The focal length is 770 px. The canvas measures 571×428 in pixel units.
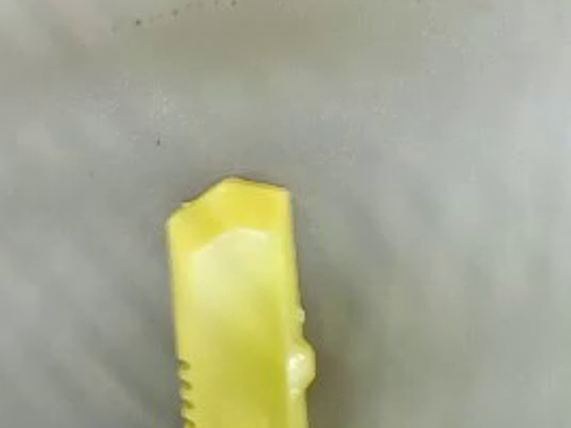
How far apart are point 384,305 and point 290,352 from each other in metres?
0.02

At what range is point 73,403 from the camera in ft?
0.49

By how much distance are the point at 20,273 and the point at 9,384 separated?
0.079ft

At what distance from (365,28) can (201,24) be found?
2.9 cm

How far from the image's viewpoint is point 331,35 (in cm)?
13.7

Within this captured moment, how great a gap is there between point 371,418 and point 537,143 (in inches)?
2.49

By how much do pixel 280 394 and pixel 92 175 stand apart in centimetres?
5.4

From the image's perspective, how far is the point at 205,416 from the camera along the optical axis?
0.14 metres

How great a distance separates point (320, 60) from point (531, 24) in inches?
1.59

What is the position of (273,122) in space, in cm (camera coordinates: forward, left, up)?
(13.9, 0.2, 1.7)

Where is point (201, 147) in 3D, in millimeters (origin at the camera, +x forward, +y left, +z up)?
(140, 15, 12)

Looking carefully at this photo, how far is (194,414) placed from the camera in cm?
13.8

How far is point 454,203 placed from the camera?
0.468 feet

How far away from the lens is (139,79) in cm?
13.8

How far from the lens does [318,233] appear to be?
0.14 meters

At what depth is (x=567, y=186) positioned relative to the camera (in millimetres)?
143

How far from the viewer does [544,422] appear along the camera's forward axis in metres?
0.15

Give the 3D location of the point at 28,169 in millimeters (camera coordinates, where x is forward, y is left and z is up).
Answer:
(140, 48, 9)
